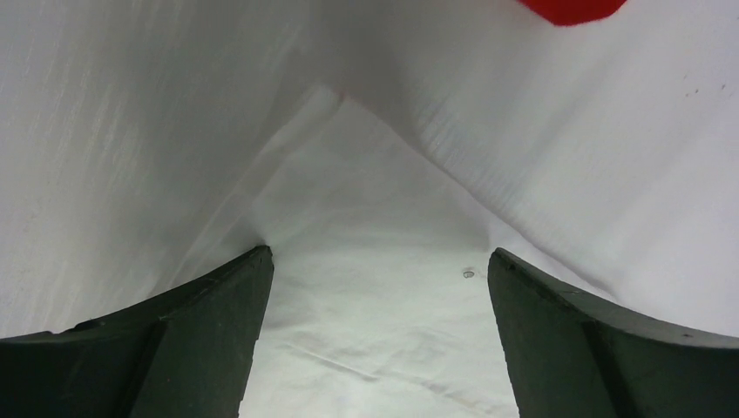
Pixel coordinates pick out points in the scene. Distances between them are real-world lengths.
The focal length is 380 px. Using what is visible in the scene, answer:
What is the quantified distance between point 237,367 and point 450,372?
14.2 centimetres

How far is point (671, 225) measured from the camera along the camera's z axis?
201 millimetres

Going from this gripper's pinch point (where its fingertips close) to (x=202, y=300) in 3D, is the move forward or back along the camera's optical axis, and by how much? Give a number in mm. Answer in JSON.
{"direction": "back", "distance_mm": 55}

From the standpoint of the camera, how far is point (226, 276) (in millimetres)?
110

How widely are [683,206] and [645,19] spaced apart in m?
0.108

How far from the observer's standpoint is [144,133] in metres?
0.121

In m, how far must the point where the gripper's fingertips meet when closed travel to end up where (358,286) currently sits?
0.029

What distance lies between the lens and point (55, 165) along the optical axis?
0.119 metres

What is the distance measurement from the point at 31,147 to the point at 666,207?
10.62 inches

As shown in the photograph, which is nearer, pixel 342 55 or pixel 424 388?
pixel 342 55

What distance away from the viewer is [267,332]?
6.79 inches

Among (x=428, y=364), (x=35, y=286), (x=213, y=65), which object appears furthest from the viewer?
(x=428, y=364)

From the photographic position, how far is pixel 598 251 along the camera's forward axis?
197 millimetres

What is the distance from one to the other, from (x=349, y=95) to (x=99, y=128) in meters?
0.080

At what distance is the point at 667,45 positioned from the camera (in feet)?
0.488

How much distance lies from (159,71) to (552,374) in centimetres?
13.9

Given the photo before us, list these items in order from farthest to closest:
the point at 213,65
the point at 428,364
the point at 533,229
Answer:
the point at 428,364, the point at 533,229, the point at 213,65

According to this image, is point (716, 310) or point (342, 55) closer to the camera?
point (342, 55)

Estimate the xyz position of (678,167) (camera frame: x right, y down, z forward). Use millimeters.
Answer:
(148, -20, 182)

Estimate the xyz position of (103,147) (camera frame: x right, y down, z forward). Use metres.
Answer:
(-0.088, -0.020, 0.120)

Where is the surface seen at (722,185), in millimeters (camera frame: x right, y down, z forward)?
(181, -13, 195)

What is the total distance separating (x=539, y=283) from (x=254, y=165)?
0.329 ft

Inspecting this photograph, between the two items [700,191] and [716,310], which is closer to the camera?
[700,191]

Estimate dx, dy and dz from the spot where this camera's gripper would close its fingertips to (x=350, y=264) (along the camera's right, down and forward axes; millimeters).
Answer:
(-11, 5, 15)

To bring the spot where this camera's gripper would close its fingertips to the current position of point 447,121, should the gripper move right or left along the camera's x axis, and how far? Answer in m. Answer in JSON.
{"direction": "right", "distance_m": 0.027}

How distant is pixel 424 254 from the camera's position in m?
0.171

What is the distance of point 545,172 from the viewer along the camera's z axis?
0.165 metres
